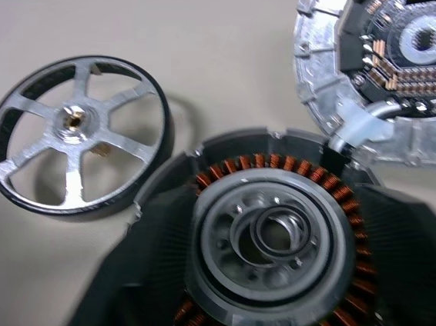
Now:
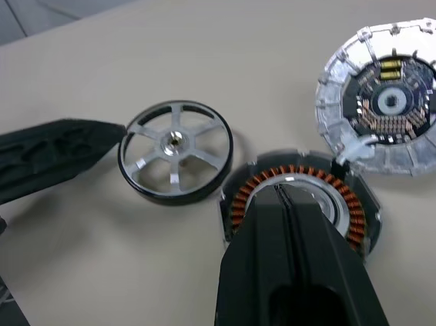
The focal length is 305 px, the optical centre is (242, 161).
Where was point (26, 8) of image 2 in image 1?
out of view
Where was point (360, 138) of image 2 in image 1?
[368, 108]
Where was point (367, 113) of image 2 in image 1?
[381, 63]
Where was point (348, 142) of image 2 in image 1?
[349, 114]
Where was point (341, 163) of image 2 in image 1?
[338, 149]
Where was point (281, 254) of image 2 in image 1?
on the gripper
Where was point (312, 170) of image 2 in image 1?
[291, 162]
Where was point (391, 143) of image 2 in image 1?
[423, 114]
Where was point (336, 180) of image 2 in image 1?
[329, 177]
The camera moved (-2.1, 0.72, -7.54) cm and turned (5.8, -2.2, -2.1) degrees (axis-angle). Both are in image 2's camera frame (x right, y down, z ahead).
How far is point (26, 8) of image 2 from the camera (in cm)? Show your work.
In image 1: out of view, so can't triangulate
Depth by eye ~ 94.8 cm
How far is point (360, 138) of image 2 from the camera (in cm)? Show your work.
In image 1: (368, 108)
Lens distortion: small
Without the rotation = (368, 108) rotated by (-5.8, 2.2, 2.1) degrees = (382, 144)
Parallax in x = 382 - 360 = 22 px
Pixels from centre = 382 - 242 = 140 px
Depth = (focal length * move right - pixels from centre * move ahead) / parallax = (305 * (-2.1) - 140 * (-7.54)) / 22 = (-640.5 - (-1055.6)) / 22 = 415.1 / 22 = 18.9 cm
